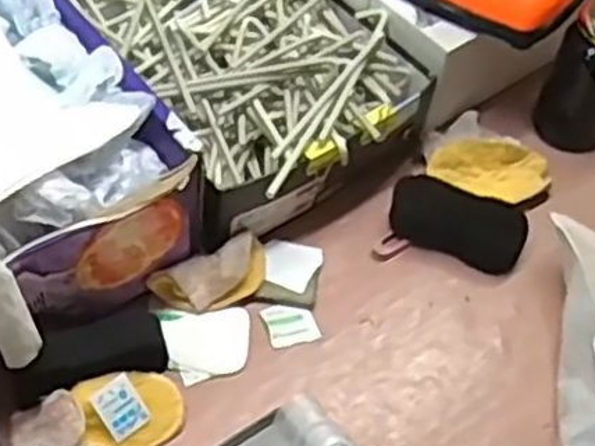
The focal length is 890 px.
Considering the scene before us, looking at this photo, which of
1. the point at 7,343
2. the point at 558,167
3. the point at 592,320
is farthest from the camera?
the point at 558,167

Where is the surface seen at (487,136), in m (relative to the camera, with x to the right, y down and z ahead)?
(0.186, -0.082, 0.908)

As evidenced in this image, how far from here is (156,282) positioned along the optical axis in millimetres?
765

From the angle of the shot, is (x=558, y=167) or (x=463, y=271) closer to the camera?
(x=463, y=271)

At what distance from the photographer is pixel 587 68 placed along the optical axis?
0.879 meters

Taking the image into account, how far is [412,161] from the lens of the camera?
898 millimetres

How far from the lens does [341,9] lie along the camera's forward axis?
3.009ft

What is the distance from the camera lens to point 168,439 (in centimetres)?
69.8

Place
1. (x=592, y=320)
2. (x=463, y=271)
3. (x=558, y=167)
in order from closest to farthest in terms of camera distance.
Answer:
1. (x=592, y=320)
2. (x=463, y=271)
3. (x=558, y=167)

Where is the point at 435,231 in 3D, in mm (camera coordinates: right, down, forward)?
(129, 10, 845)

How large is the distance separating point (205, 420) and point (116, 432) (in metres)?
0.077

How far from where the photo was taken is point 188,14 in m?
0.864

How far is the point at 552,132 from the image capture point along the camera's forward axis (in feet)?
3.137

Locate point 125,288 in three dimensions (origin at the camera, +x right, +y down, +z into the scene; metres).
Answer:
(-0.147, 0.056, 0.748)

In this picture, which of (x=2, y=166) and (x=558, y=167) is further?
(x=558, y=167)

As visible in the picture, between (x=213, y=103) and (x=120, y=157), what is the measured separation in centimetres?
13.0

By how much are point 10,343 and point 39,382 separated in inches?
1.97

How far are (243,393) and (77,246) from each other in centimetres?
18.3

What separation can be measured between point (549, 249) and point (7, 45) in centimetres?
51.4

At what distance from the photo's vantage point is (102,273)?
0.718m

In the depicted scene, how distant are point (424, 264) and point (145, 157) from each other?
11.17 inches

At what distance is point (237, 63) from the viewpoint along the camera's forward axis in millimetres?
839
